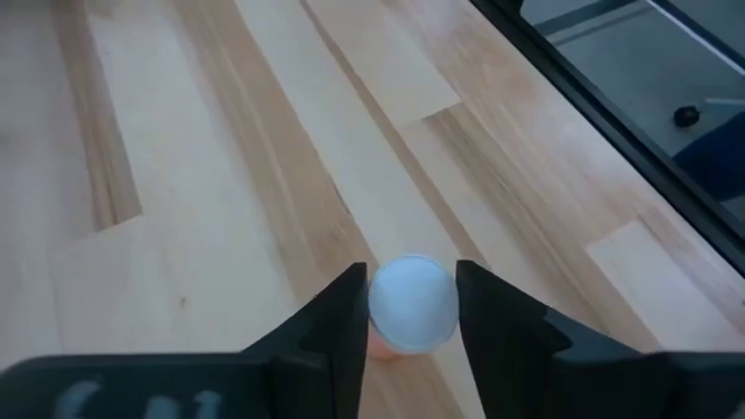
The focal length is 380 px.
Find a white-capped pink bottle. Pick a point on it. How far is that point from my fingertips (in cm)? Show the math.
Where the fingertips would meet: at (410, 279), depth ~ 11.0 cm
White-capped pink bottle: at (410, 305), depth ~ 10.2 cm
Forward = object depth - fingertip depth = 10.2 - 11.0 = -0.8 cm
Right of the fingertips ~ -0.1 cm
Down from the fingertips ~ 0.6 cm
Total distance = sqrt(forward**2 + right**2 + down**2) = sqrt((-0.8)**2 + (-0.1)**2 + 0.6**2) = 1.0 cm
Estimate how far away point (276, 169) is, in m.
0.195
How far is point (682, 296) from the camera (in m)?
0.165
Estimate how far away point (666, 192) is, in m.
0.186
